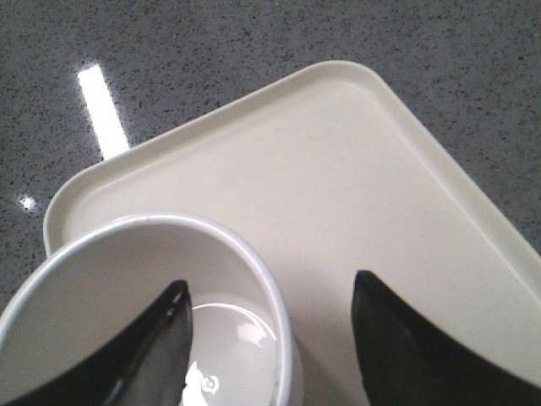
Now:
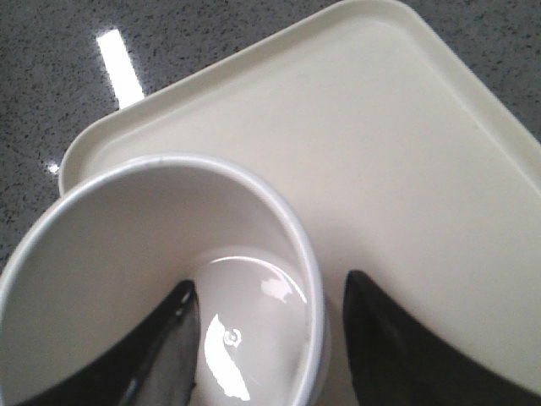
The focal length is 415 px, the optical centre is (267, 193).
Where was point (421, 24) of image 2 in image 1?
[384, 88]
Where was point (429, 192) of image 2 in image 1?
[393, 241]
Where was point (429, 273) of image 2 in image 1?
hidden
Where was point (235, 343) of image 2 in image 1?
[212, 390]
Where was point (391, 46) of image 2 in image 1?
[358, 106]
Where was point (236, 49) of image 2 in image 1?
[217, 104]
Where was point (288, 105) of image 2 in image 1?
[265, 157]
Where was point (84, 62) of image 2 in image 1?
[72, 111]
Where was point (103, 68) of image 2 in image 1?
[89, 119]
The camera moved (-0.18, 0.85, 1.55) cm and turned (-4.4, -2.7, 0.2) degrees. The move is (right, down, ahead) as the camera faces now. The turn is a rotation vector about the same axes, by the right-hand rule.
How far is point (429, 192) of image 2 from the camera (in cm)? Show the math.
Match in image 1: (393, 241)
Lens distortion: small
Corrected for the turn = (393, 241) rotated by (4.4, 2.7, -0.2) degrees = (414, 209)
Disparity in y = 209 - 192 = 17 px
Pixels from centre = 209 - 193 = 16 px
Depth = (focal length * move down - pixels from centre * move ahead) / disparity = (415 * 0.85 - 16 * 1.55) / 17 = (352.75 - 24.8) / 17 = 327.95 / 17 = 19.3 cm
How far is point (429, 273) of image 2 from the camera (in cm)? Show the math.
Match in image 1: hidden, so can't triangulate
Estimated depth ~ 18.6 cm
